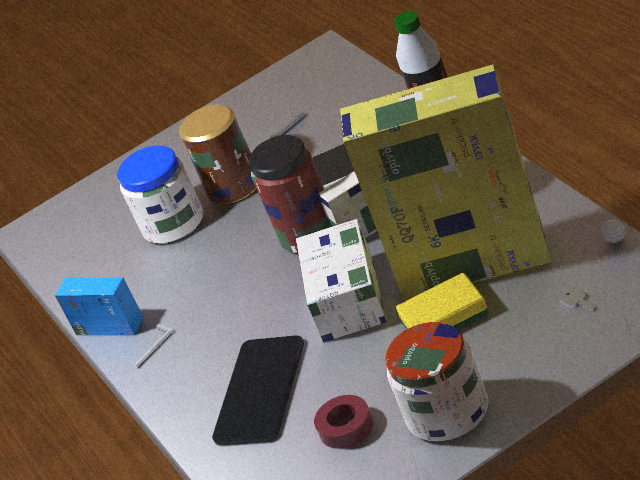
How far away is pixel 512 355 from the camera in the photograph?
1864 millimetres

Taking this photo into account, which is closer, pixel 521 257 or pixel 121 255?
pixel 521 257

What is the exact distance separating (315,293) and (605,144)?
1.604 m

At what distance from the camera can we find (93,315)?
2.091 m

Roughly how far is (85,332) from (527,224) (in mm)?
563

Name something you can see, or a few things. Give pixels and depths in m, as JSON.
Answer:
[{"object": "can", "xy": [218, 153], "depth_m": 2.186}, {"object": "ball", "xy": [613, 231], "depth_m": 1.933}]

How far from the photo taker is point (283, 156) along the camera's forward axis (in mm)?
2046

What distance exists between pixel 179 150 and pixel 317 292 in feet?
1.626

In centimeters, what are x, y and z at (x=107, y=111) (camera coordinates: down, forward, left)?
(-30.2, 411.6, 50.0)

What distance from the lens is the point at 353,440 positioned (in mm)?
1830

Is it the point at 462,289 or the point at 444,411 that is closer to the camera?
the point at 444,411

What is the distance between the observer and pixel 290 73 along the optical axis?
7.986 feet

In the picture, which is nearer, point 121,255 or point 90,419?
point 121,255

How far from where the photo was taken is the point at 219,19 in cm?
428.4

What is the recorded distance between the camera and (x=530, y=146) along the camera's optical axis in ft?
11.486

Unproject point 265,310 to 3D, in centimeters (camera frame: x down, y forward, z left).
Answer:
(8.3, 205.2, 6.4)

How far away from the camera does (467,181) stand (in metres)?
1.885

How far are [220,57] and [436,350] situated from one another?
2467mm
